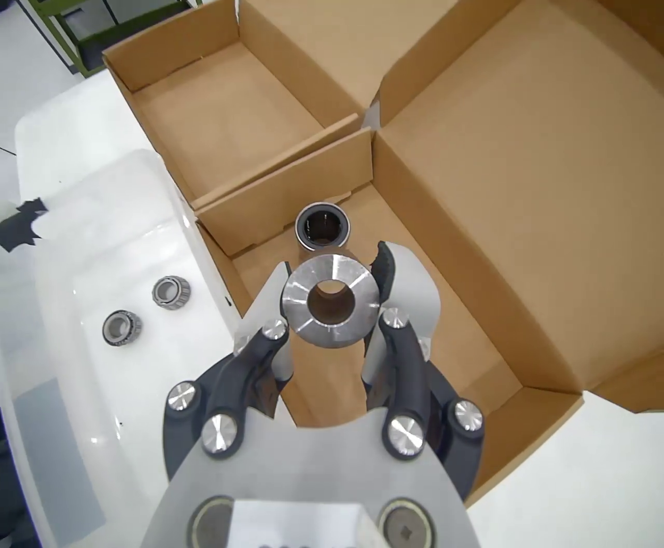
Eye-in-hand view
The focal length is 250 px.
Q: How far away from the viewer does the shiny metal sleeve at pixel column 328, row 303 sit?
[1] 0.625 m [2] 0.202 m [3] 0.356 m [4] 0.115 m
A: 4
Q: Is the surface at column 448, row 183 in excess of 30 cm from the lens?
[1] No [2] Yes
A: 1
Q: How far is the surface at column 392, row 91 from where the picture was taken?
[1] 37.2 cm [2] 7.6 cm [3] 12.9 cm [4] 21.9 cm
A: 4
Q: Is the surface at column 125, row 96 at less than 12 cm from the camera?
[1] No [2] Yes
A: 1
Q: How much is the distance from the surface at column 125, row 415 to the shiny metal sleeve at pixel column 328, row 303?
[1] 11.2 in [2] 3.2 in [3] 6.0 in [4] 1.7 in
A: 1
